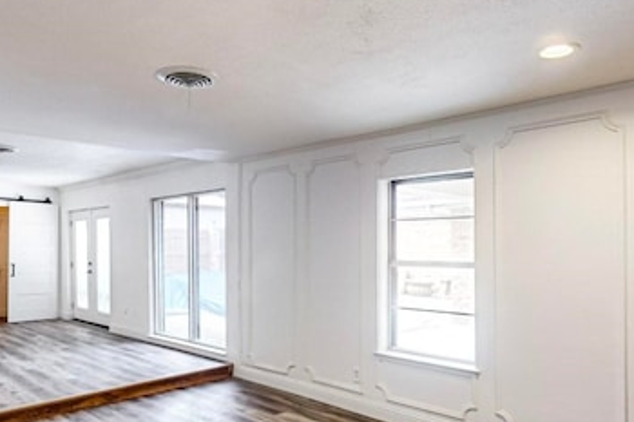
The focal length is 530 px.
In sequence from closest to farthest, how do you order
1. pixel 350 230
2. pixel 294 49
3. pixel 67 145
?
pixel 294 49 → pixel 350 230 → pixel 67 145

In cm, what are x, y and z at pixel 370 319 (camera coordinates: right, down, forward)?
(42, 89, 429)

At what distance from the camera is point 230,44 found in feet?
7.88

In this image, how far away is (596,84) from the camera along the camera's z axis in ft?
10.4

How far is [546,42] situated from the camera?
2.50 meters

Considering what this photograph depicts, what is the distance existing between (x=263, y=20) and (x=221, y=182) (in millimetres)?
3682

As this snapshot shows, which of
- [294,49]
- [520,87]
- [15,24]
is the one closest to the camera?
[15,24]

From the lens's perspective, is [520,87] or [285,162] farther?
[285,162]

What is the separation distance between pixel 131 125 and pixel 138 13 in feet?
6.35

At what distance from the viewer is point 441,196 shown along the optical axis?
412 centimetres

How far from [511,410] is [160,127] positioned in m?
3.14

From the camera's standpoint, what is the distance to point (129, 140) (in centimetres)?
436

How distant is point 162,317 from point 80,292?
8.84 ft

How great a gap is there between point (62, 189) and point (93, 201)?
4.03ft

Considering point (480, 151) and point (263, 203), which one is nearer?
point (480, 151)

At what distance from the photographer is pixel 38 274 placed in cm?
854

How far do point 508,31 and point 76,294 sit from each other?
8113mm

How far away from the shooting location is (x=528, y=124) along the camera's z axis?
354 cm

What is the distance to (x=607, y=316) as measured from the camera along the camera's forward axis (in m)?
3.17

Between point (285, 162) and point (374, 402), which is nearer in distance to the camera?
point (374, 402)

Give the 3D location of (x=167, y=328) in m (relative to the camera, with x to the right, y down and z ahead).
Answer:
(-1.92, 1.51, 6.54)

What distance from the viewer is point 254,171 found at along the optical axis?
530 cm

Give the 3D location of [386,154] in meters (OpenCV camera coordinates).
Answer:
(0.53, -0.43, 4.25)
